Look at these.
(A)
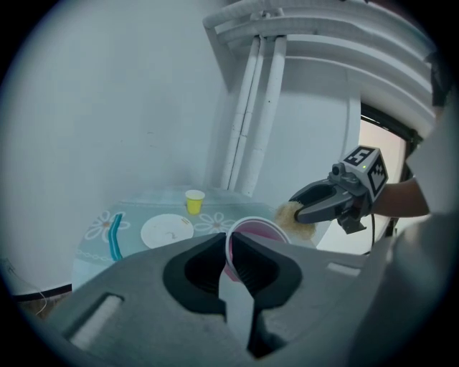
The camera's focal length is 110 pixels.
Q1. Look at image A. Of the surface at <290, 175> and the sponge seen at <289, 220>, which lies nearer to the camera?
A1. Pretty sure it's the sponge seen at <289, 220>.

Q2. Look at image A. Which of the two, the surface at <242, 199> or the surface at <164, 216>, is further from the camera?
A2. I think the surface at <242, 199>.

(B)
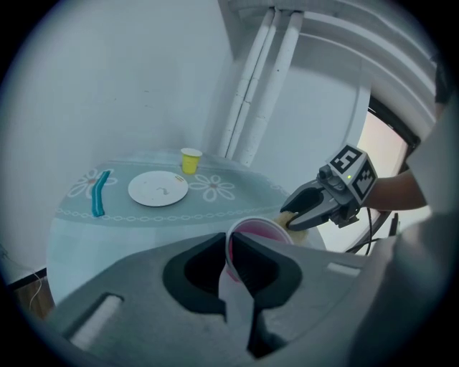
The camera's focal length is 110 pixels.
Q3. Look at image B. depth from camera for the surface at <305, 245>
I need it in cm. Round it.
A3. It's about 23 centimeters away.

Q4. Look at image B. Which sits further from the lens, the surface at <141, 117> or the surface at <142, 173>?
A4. That would be the surface at <141, 117>.

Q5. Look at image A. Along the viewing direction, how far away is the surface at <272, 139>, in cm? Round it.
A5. Estimated at 79 centimeters.

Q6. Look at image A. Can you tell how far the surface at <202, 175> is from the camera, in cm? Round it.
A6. The depth is 99 centimeters.

